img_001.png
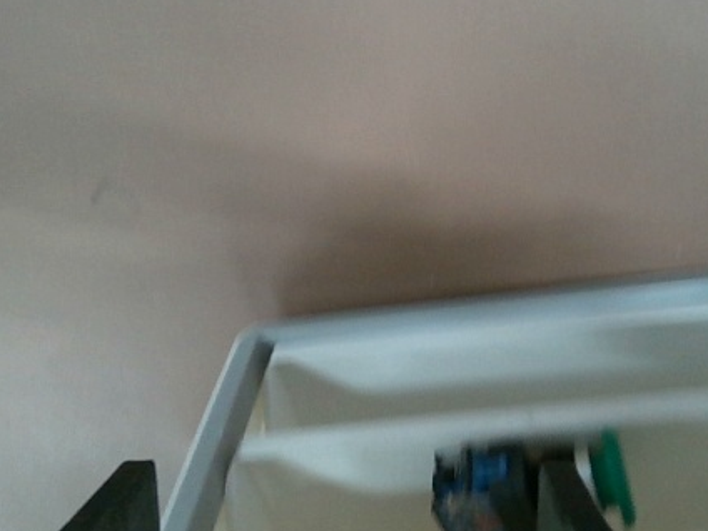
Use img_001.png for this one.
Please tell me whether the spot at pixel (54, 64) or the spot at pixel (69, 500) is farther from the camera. The spot at pixel (69, 500)
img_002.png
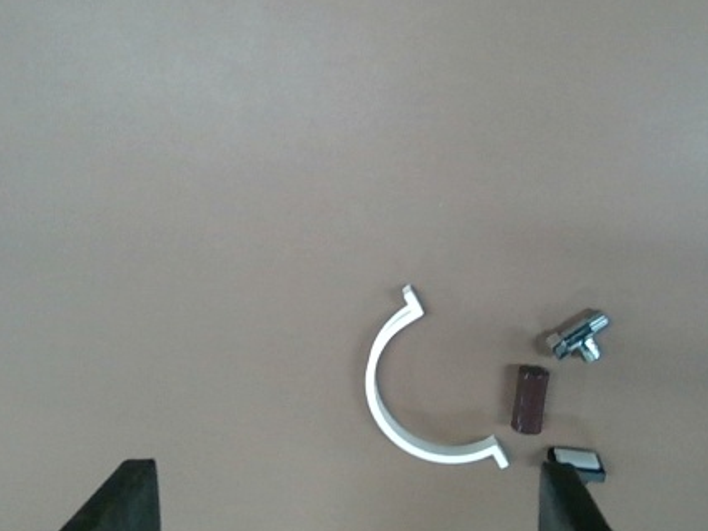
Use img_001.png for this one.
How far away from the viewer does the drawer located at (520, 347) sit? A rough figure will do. Roughly 33 cm
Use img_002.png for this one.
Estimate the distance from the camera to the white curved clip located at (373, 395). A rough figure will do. Roughly 62 cm
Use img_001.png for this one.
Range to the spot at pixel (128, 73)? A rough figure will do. Roughly 31 cm
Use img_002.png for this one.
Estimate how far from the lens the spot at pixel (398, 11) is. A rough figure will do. Roughly 57 cm
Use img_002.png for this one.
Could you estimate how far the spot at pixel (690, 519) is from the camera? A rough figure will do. Roughly 64 cm
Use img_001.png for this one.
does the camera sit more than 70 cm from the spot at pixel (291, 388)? No
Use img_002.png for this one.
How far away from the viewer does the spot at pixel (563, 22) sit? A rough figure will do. Roughly 56 cm
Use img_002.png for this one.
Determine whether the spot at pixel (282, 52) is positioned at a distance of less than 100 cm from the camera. Yes
